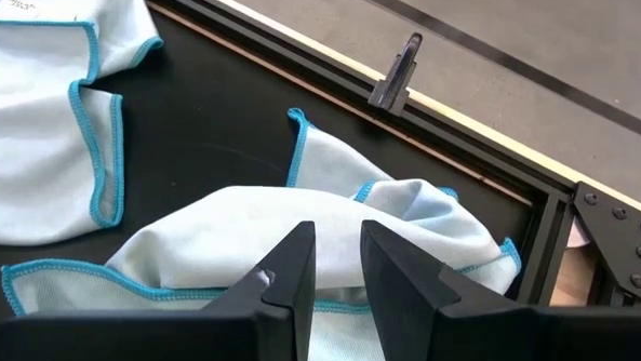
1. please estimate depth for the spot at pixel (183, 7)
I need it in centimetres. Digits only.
30.4
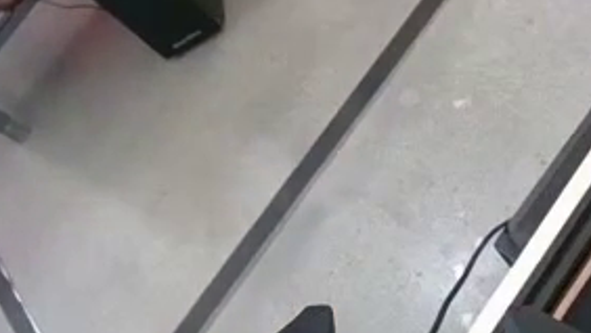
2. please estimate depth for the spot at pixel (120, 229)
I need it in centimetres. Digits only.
214.0
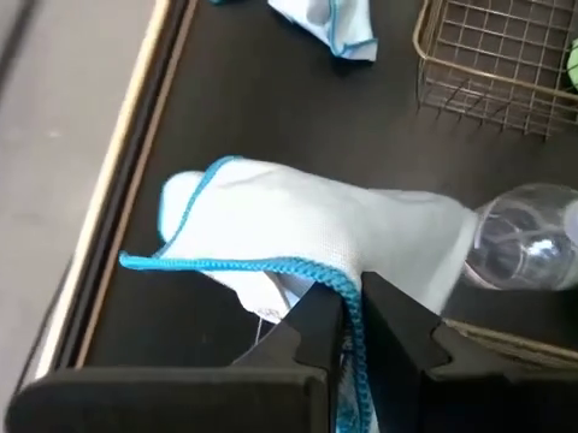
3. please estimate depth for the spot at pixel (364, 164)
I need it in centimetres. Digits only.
45.9
